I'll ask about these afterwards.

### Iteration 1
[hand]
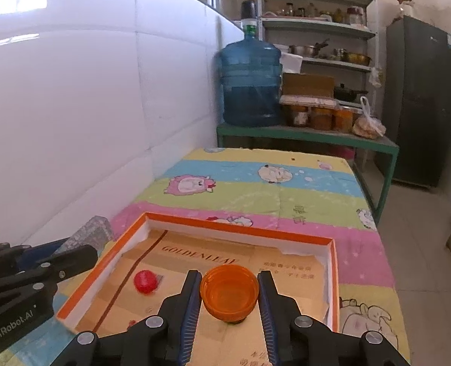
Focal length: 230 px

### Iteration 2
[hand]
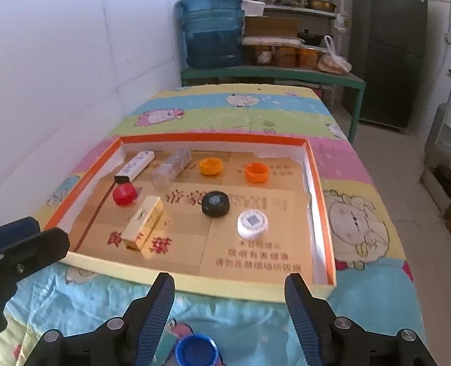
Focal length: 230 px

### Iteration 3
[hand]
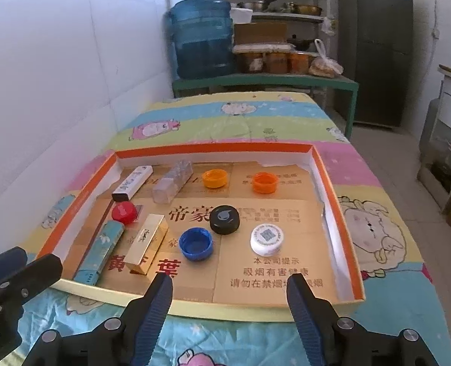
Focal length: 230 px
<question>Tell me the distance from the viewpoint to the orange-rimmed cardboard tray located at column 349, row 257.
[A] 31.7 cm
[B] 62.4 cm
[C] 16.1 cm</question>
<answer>[C] 16.1 cm</answer>
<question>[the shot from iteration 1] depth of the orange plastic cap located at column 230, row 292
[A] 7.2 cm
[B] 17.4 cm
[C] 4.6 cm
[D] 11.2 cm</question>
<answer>[D] 11.2 cm</answer>
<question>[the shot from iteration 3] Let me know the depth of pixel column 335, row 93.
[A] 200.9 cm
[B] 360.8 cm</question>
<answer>[A] 200.9 cm</answer>
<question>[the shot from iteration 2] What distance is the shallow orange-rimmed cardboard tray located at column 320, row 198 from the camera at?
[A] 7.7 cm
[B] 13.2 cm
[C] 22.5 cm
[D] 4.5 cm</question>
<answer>[C] 22.5 cm</answer>
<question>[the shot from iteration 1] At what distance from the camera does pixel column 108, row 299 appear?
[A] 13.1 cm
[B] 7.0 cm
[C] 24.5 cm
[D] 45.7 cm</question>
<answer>[C] 24.5 cm</answer>
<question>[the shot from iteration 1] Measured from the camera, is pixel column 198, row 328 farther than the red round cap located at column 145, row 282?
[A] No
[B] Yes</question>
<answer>[A] No</answer>
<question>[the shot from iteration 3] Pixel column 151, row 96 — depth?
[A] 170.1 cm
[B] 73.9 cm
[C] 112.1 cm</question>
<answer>[B] 73.9 cm</answer>
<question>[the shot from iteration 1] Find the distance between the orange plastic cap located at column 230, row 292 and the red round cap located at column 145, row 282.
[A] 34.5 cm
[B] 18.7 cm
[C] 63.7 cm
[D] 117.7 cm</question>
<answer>[B] 18.7 cm</answer>
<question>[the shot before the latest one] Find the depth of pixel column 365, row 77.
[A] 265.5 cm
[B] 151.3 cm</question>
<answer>[B] 151.3 cm</answer>
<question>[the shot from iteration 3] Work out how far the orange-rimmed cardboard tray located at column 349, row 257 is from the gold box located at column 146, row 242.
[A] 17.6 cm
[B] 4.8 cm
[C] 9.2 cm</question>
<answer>[A] 17.6 cm</answer>
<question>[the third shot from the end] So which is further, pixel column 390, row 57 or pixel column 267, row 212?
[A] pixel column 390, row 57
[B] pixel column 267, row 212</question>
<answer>[A] pixel column 390, row 57</answer>
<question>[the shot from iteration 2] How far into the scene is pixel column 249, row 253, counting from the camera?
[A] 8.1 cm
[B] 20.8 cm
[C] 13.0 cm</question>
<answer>[B] 20.8 cm</answer>
